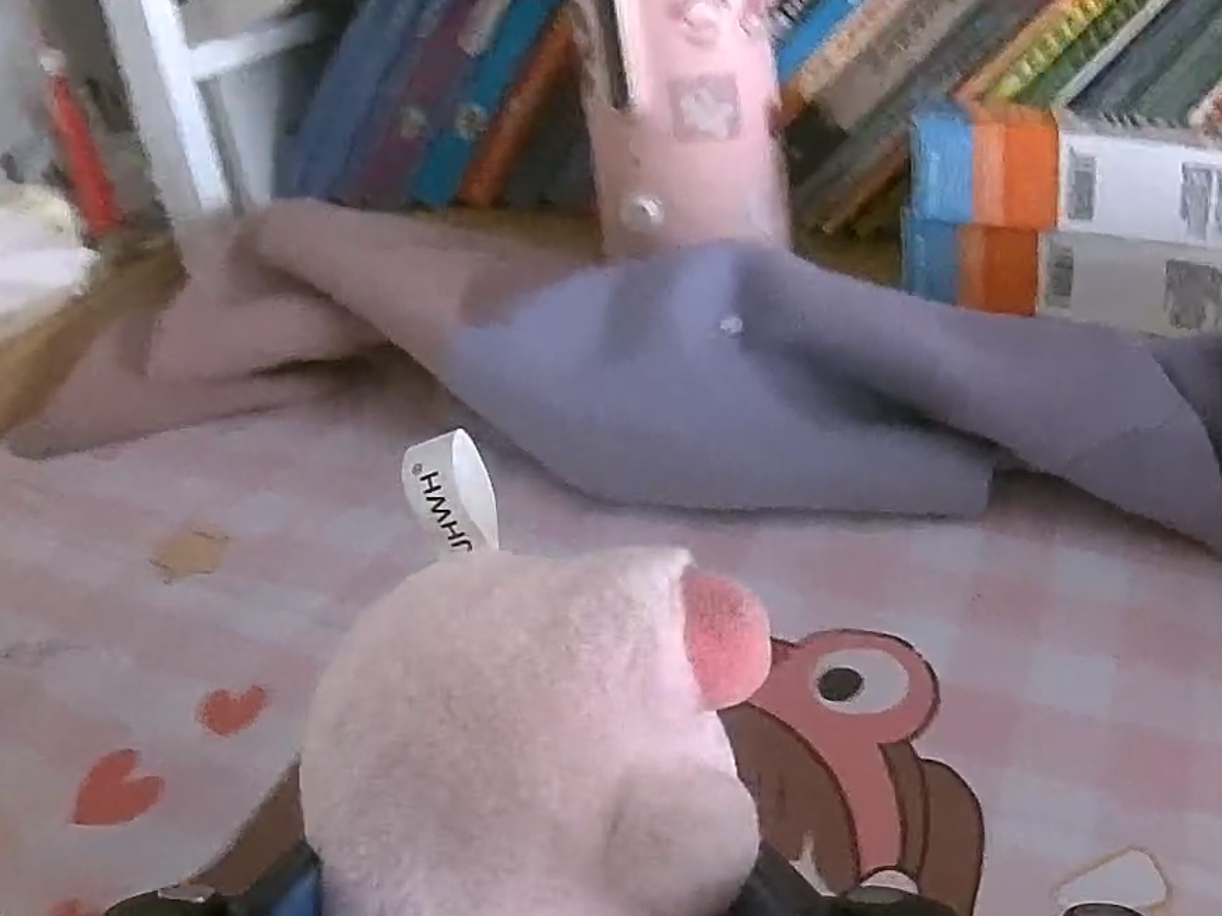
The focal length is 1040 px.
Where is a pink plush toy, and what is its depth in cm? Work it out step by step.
Pixel: (532, 832)
Edge pixels: (310, 841), (759, 841)
Size in pixels = 759 - 310 = 449 px
Real size ≈ 5.3 cm
Distance from the camera = focal length * real size / size in pixels = 1040 * 5.3 / 449 = 12.3 cm
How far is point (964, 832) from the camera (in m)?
0.248
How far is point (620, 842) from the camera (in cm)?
11.4
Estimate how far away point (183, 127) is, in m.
0.524
